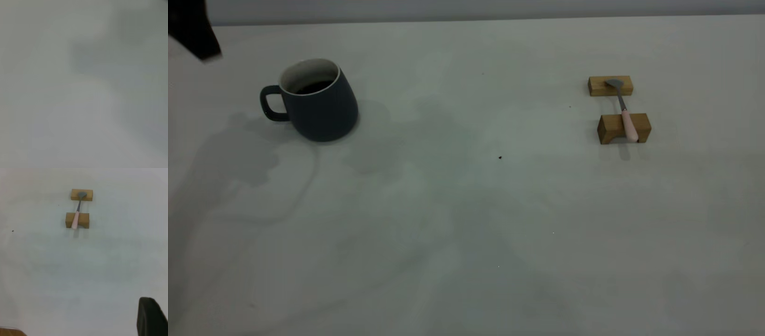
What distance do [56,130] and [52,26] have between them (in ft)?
0.24

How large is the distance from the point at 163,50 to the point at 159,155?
7.6 cm

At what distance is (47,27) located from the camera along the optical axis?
314mm

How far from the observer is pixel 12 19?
0.32 m

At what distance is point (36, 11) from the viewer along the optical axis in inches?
12.26

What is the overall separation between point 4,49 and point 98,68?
0.06m

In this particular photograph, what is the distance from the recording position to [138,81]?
31.4 cm

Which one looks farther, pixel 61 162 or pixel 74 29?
pixel 61 162

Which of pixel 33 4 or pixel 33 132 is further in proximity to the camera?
pixel 33 132

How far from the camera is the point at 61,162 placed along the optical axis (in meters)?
0.35

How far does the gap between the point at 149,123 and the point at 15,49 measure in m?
0.10

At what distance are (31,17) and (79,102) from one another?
0.07 m

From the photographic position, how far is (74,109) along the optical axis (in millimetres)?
330

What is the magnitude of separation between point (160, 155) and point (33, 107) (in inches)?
3.69

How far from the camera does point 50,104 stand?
1.088ft

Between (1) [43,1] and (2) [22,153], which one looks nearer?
(1) [43,1]

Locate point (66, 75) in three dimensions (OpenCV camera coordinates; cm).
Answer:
(-1.2, -0.5, 32.2)

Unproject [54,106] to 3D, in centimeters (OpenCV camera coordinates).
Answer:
(-2.0, 1.5, 33.2)

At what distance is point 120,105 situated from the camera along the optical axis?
0.32 meters

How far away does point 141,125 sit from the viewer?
1.063 feet

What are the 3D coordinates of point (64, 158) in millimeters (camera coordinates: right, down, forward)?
(-14, 52, 344)
